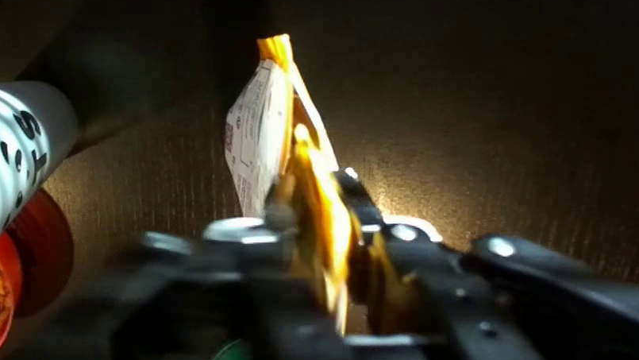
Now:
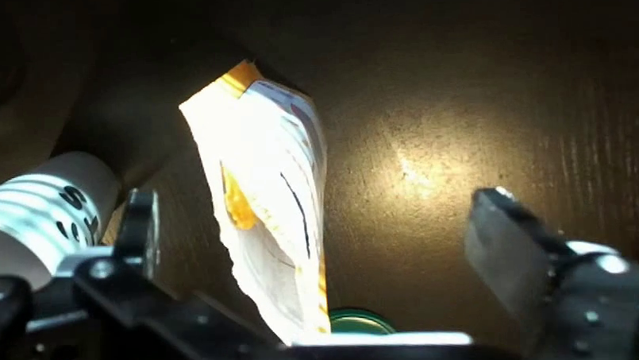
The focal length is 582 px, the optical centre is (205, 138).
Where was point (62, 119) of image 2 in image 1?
[40, 44]
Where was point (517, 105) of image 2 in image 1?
[512, 174]
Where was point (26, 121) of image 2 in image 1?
[1, 34]
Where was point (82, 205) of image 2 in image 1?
[34, 136]
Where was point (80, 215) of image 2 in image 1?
[29, 145]
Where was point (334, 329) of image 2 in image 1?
hidden
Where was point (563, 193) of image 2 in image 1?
hidden
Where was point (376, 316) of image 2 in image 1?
hidden
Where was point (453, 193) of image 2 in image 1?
hidden
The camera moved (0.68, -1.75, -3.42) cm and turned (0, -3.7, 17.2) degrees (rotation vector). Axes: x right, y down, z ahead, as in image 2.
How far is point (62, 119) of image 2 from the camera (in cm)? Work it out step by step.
Same point in image 1: (40, 44)
Lens distortion: small
Without the rotation = (40, 44) rotated by (0, 3.7, -17.2) degrees = (59, 92)
Disparity in y = 92 - 119 = -27 px
Pixels from centre = 92 - 138 = -46 px
Depth = (focal length * move down - pixels from centre * move ahead) / disparity = (582 * (-1.75) - (-46) * (-3.42)) / (-27) = (-1018.5 - 157.32) / (-27) = -1175.82 / (-27) = 43.5 cm
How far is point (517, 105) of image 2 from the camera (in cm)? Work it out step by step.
Same point in image 1: (512, 174)
Lens distortion: small
Without the rotation = (512, 174) rotated by (0, 3.7, -17.2) degrees = (558, 74)
Disparity in x = 558 - 517 = 41 px
Pixels from centre = 558 - 205 = 353 px
Depth = (focal length * move right - pixels from centre * move ahead) / disparity = (582 * 0.68 - 353 * (-3.42)) / 41 = (395.76 - (-1207.26)) / 41 = 1603.02 / 41 = 39.1 cm
